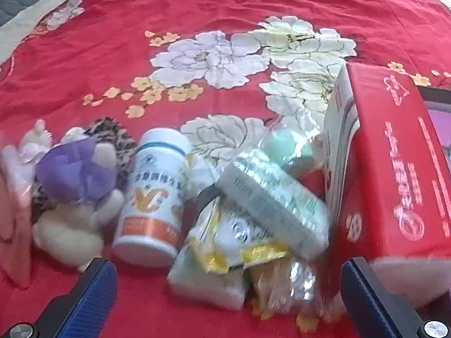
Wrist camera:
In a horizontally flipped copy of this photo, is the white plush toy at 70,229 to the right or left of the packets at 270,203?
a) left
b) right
b
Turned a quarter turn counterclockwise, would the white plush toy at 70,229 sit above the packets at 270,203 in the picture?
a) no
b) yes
a
